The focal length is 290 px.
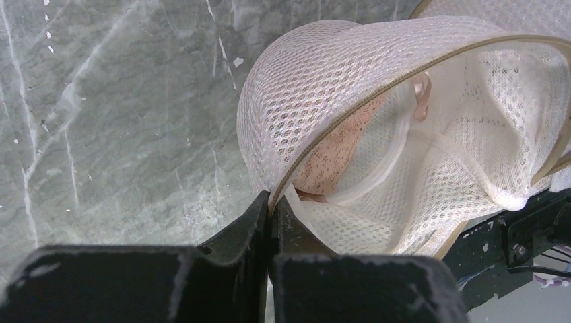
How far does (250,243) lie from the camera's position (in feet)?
0.26

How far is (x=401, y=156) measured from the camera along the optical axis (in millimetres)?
235

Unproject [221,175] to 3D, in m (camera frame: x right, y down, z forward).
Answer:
(-0.054, 0.011, 0.246)

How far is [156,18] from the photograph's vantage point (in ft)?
0.68

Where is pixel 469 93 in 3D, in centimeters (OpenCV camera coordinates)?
(11.8, -4.5, 18.4)

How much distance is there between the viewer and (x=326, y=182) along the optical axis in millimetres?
254

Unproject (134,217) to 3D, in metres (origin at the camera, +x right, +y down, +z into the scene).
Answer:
(-0.120, 0.044, 0.231)

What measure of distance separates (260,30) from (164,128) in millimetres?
108

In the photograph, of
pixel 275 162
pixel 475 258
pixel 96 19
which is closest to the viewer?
pixel 275 162

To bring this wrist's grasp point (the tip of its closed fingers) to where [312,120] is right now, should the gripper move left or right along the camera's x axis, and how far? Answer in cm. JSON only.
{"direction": "right", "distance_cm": 2.0}

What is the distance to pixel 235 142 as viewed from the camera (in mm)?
244

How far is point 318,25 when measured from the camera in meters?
0.23

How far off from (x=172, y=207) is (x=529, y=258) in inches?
17.86

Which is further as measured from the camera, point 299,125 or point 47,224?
point 47,224

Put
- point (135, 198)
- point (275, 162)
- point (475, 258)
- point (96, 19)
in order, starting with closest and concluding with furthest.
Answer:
point (275, 162), point (96, 19), point (135, 198), point (475, 258)

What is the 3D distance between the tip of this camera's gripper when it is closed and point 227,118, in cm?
11.2

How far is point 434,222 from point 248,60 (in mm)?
181

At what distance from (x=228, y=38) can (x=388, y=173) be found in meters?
0.17

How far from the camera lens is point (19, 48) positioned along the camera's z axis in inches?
7.39

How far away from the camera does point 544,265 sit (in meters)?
0.41

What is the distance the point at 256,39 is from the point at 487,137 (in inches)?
7.05

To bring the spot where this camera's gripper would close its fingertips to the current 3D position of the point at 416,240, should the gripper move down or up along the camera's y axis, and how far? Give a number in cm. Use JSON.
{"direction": "down", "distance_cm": 3.6}

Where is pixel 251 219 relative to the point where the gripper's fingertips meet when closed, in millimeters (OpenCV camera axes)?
(-6, 2, -46)

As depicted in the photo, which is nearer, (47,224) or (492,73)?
(492,73)

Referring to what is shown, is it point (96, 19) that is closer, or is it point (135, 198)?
point (96, 19)

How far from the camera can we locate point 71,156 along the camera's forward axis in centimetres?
20.9

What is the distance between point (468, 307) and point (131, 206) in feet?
1.38
